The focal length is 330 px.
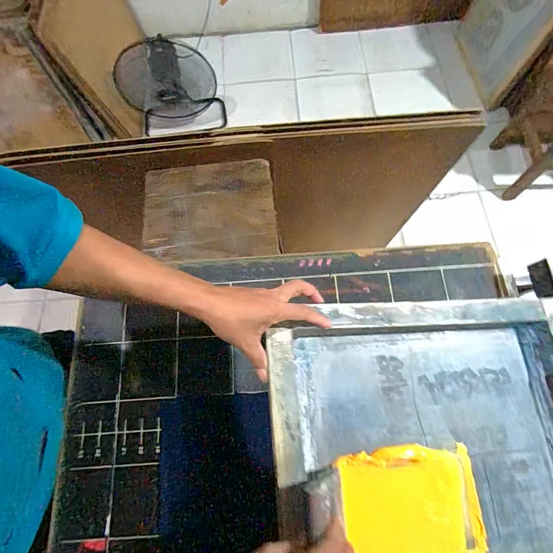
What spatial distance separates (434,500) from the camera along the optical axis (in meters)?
0.45

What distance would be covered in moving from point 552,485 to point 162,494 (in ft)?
1.94

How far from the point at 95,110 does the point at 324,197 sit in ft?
3.63

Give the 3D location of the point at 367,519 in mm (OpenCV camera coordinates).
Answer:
(119, 318, 433)

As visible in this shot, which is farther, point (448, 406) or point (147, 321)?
point (147, 321)

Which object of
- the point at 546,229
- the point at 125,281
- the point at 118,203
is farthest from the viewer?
the point at 546,229

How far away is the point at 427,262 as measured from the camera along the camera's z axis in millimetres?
628

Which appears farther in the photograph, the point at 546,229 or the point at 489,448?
the point at 546,229

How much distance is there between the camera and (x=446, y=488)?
45.2cm

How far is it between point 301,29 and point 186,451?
2182mm

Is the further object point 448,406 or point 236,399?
point 236,399

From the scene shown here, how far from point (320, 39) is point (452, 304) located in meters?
1.96

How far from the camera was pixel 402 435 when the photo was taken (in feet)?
1.54

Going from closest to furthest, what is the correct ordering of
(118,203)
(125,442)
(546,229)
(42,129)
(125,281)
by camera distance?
(125,281)
(125,442)
(118,203)
(42,129)
(546,229)

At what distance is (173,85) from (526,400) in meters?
1.70

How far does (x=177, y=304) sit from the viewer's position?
396 millimetres

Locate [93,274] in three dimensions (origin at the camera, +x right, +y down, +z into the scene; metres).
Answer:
(-0.210, -0.003, 0.379)

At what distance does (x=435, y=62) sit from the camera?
180.5 cm

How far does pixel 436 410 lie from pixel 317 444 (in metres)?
0.19

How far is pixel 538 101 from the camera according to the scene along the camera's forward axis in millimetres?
1497

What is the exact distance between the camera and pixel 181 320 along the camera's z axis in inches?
23.56

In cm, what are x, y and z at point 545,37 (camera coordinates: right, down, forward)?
(115.0, -102.4, 141.2)

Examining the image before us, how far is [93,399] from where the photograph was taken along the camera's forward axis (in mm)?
575
